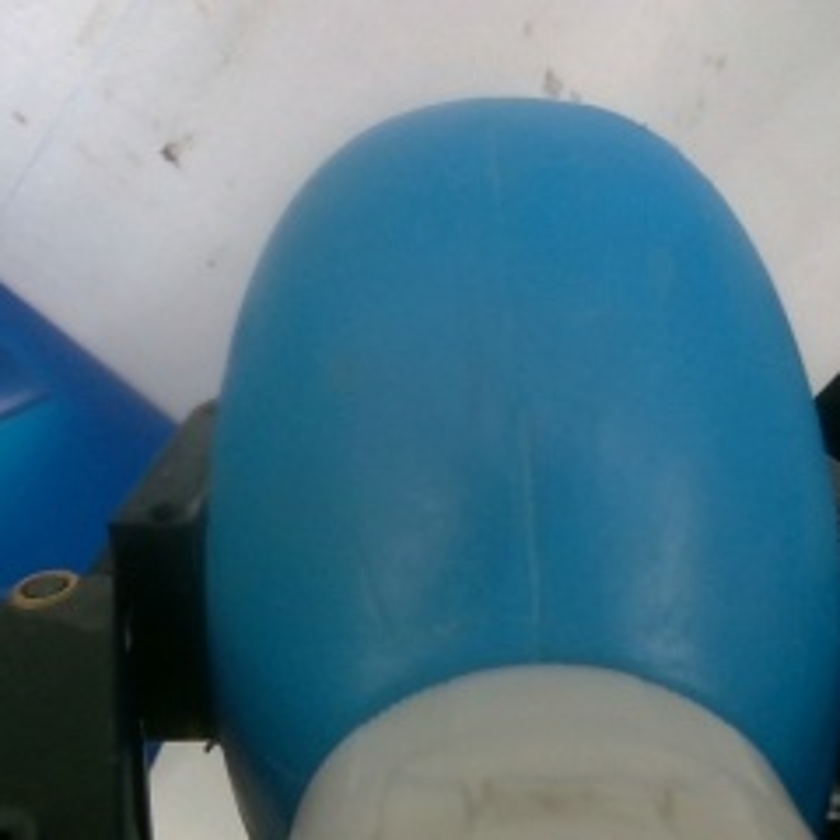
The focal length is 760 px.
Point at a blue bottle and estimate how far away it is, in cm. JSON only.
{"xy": [523, 505], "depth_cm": 6.7}
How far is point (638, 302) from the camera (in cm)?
7.4
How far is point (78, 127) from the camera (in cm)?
28.6
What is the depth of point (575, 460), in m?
0.068
